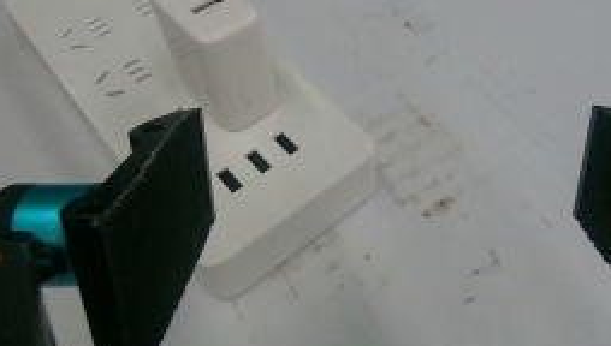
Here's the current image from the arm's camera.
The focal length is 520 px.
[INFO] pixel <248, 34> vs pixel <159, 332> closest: pixel <159, 332>
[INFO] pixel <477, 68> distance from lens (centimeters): 27.8
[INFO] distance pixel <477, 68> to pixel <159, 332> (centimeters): 23.8
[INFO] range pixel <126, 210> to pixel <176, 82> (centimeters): 17.7
